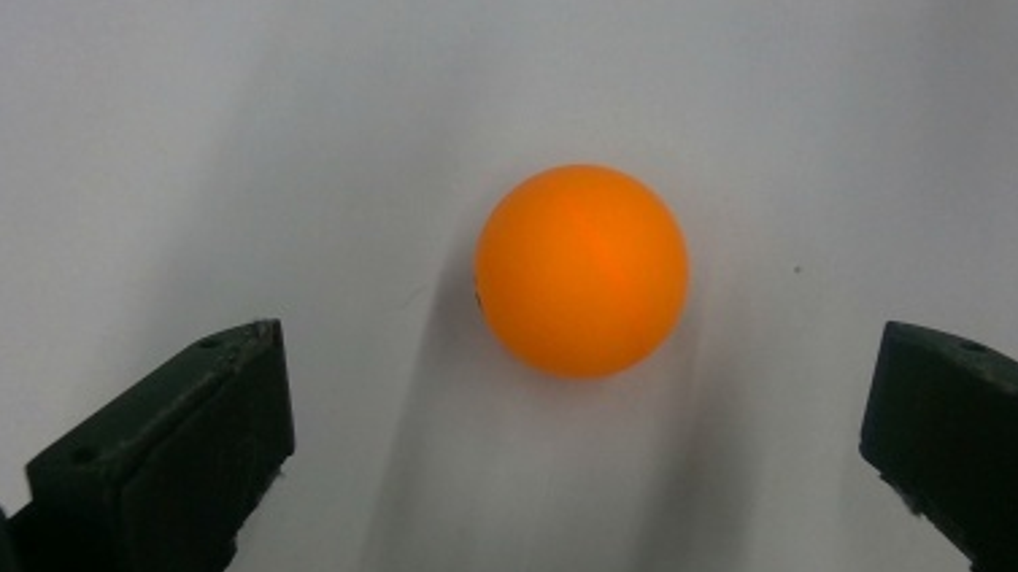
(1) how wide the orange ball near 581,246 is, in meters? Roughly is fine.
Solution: Approx. 0.04 meters
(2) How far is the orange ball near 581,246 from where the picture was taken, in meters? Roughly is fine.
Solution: Approx. 0.10 meters
